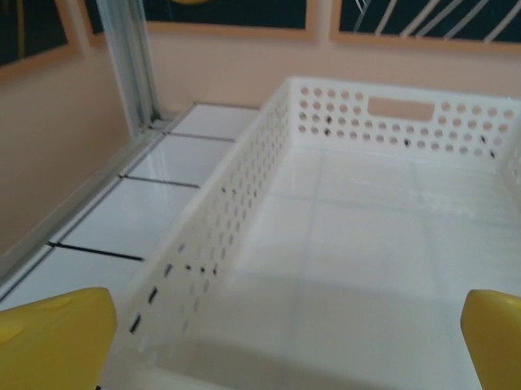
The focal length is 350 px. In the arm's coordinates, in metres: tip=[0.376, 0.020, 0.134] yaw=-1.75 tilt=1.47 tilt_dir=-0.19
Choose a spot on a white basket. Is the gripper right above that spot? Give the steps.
White basket: pixel (335, 288)
Where the gripper would land: below the image
Offset right in the image ~ 0.038 m
Offset up in the image ~ 0.108 m
Image right, in the arm's axes = (cos(yaw), sin(yaw)) = (cos(-1.75), sin(-1.75)) = (-0.178, -0.984)
Image up, in the arm's axes = (-sin(yaw), cos(yaw)) = (0.984, -0.178)
Move = offset right * image right + offset up * image up = 0.038 * (-0.178, -0.984) + 0.108 * (0.984, -0.178) = (0.100, -0.057) m
Target = tip + move = (0.376, 0.020) + (0.100, -0.057) = (0.476, -0.037) m
Distance to move = sqrt(0.100**2 + (-0.057)**2) = 0.115 m
Lined up (within 0.02 m)? 0.115 >= 0.02, so no
